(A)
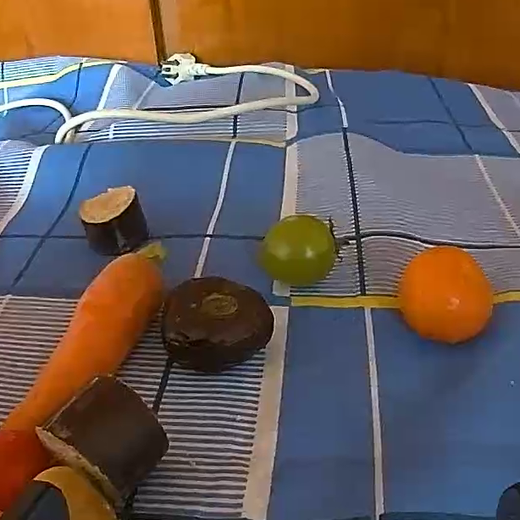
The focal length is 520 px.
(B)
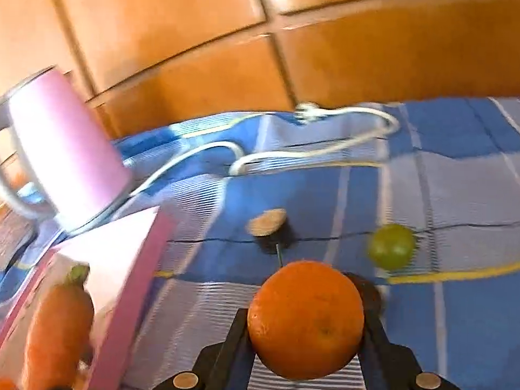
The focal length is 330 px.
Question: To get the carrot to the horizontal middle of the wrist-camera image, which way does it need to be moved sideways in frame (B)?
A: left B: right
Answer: B

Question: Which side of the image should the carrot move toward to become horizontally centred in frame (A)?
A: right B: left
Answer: A

